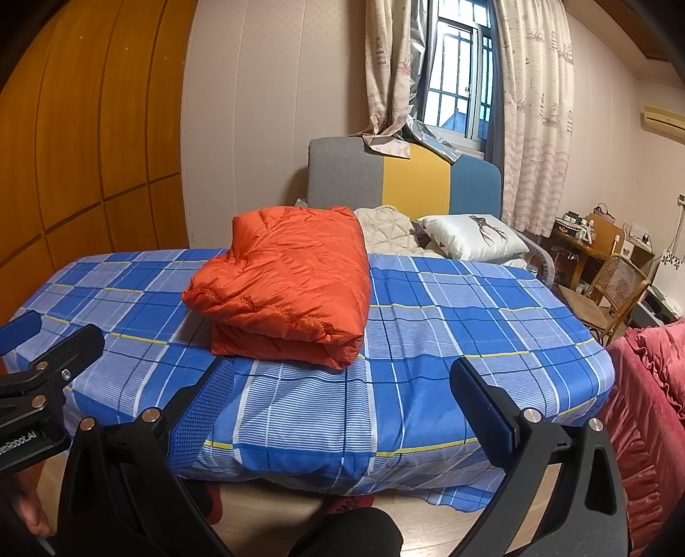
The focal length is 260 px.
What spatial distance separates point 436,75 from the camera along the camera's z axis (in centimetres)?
135.5

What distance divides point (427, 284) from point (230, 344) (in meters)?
0.480

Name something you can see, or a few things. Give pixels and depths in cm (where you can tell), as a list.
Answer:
- white pillow (471, 238): 101.9 cm
- beige quilted cloth (385, 227): 117.8 cm
- pink quilt (651, 386)
- wicker chair (612, 291)

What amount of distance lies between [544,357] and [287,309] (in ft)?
1.661

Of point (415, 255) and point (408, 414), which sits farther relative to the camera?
point (415, 255)

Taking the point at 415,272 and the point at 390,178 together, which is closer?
the point at 415,272

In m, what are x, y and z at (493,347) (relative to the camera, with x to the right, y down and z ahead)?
(0.294, 0.118, 0.446)

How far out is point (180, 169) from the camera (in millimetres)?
1446

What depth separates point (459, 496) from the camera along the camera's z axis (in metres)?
0.484

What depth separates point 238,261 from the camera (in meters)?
0.363

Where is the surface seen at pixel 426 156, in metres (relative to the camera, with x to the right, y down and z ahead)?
(0.454, -0.709, 1.260)

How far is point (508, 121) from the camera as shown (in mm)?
1127

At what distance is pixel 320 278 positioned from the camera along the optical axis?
36.4 centimetres

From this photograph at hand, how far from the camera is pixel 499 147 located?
1.278 metres

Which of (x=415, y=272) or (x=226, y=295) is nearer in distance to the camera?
(x=226, y=295)

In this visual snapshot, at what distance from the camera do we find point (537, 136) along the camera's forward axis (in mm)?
1145

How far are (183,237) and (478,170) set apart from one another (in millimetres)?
2005

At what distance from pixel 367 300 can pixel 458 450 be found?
0.883 ft
